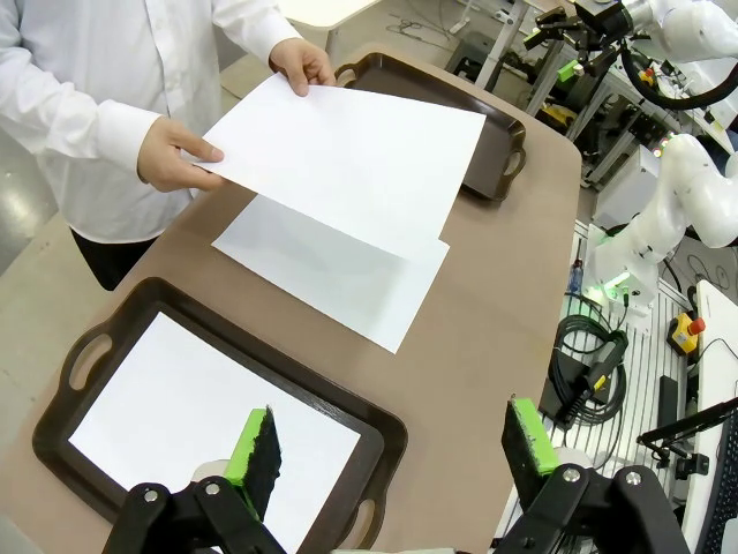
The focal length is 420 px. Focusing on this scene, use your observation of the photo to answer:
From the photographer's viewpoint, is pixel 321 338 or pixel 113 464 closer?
pixel 113 464

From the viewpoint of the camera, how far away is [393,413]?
0.510 metres

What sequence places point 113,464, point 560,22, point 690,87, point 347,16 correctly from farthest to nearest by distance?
point 690,87, point 347,16, point 560,22, point 113,464

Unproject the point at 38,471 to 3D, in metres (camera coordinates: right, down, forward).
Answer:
(-0.407, 0.234, 0.360)

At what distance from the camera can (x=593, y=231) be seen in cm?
95.2

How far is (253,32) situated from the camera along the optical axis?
19.97 inches

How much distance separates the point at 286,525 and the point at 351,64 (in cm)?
82.8

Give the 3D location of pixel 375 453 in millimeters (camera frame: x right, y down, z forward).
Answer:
(10, 206, 476)

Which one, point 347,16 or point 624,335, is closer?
point 624,335

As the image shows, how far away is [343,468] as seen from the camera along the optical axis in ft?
1.507

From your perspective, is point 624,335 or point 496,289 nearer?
point 496,289

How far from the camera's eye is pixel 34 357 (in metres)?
1.208

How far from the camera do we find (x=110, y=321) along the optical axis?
45.1 cm

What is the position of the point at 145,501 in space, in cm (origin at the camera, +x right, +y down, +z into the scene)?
(-5.5, 5.4, 8.3)

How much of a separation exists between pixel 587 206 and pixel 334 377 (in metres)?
2.173

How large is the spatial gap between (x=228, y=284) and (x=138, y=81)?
0.308m

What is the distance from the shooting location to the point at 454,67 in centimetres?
222.5

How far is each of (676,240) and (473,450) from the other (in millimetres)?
625

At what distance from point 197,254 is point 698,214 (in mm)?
855

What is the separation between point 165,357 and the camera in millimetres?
469

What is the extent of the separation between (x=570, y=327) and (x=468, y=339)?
1.159ft

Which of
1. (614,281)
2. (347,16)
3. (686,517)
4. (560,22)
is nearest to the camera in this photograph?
(560,22)

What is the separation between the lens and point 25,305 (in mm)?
1284
